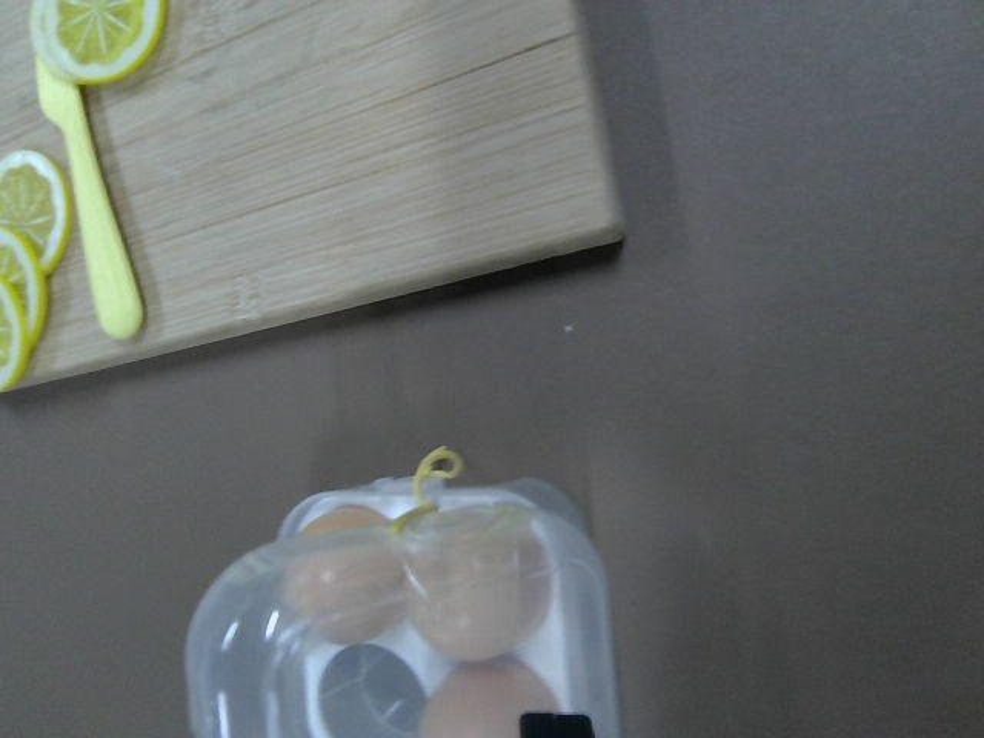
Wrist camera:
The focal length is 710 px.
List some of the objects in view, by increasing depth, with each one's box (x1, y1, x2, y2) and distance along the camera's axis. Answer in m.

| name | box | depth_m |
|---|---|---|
| brown egg | [418, 658, 560, 738] | 0.199 |
| clear plastic egg container | [186, 478, 620, 738] | 0.202 |
| brown egg | [404, 506, 552, 661] | 0.203 |
| brown egg | [284, 529, 406, 644] | 0.210 |
| brown egg | [300, 506, 389, 537] | 0.229 |
| wooden cutting board | [0, 0, 620, 384] | 0.265 |
| yellow knife | [35, 58, 143, 340] | 0.287 |
| lemon slice | [31, 0, 166, 85] | 0.288 |
| lemon slice | [0, 228, 48, 347] | 0.309 |
| lemon slice | [0, 277, 31, 391] | 0.311 |
| lemon slice | [0, 149, 71, 274] | 0.312 |

